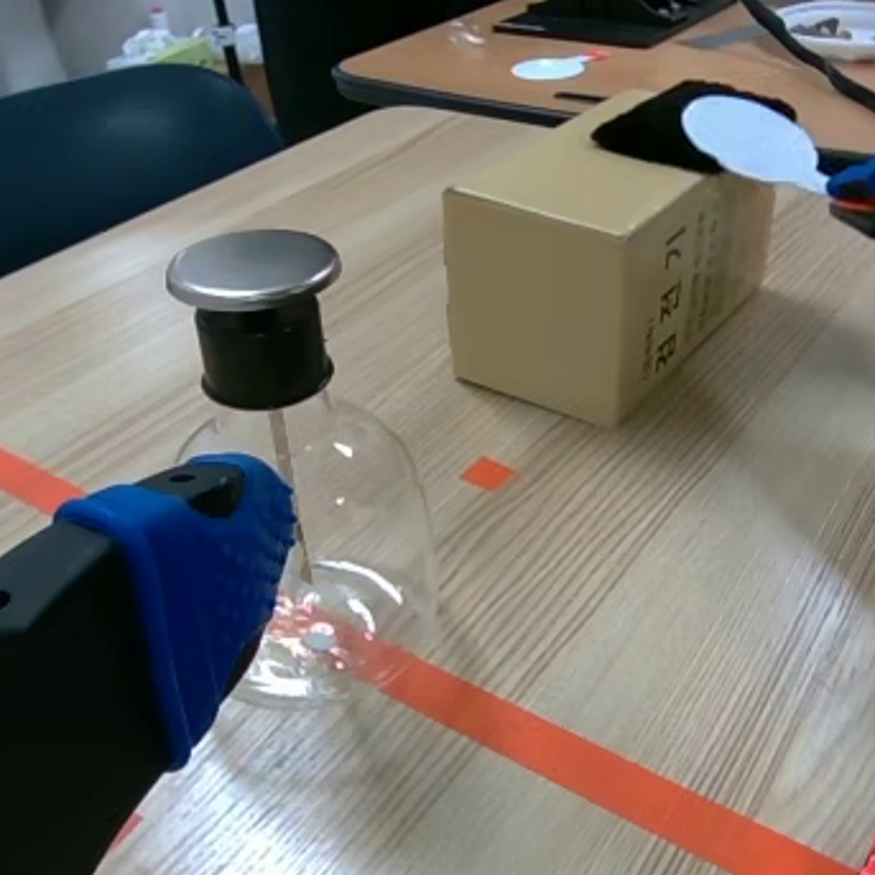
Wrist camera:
1. Wider than 60 mm? I mean the box at 598,264.
yes
